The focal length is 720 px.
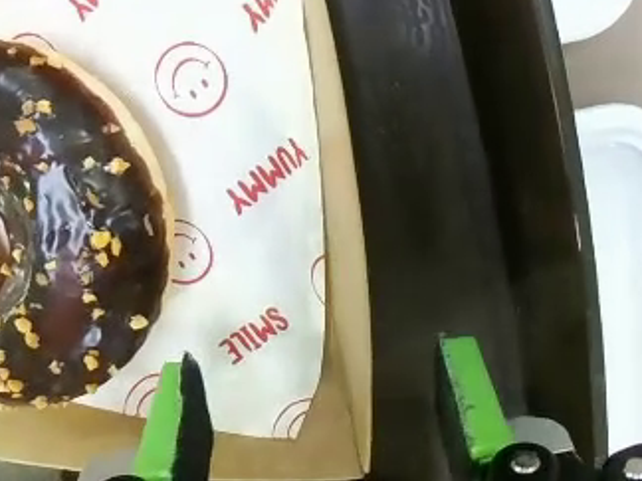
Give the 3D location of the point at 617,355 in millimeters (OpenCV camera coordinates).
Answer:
(179, 71, 407)

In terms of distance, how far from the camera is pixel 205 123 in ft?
0.48

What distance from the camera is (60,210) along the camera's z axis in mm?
136

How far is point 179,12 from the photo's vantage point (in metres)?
0.14

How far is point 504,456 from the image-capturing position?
0.10 meters

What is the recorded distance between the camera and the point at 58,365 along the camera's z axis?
15.0cm

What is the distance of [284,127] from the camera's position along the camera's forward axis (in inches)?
5.80

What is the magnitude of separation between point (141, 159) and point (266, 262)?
3.6 centimetres

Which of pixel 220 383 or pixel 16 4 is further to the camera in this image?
pixel 220 383

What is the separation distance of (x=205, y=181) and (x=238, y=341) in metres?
0.04

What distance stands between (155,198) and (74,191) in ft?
0.06

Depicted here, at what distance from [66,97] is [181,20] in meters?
0.03

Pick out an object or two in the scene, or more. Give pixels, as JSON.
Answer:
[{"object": "chocolate donut", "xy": [0, 222]}]

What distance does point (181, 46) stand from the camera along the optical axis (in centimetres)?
14.4

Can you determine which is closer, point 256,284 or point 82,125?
point 82,125

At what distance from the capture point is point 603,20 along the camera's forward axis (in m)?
0.32

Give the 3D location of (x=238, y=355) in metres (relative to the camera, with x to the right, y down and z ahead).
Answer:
(-0.019, 0.027, 0.165)

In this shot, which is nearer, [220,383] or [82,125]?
[82,125]
